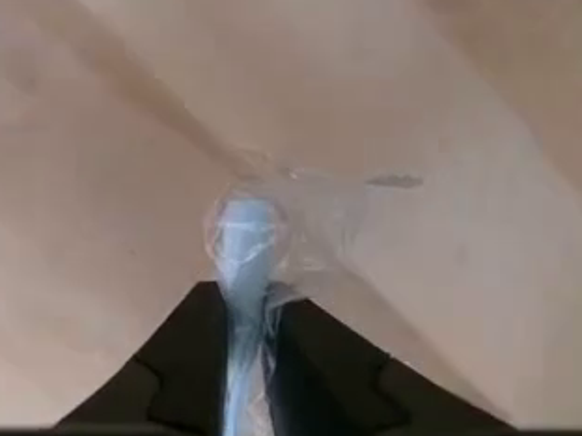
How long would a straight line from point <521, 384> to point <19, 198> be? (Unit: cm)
12.6
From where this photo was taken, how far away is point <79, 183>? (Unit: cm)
11.9
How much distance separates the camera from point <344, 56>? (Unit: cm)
12.1
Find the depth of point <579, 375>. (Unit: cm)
16.0
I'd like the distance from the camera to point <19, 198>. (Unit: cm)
11.8
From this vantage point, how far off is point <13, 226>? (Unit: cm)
12.0
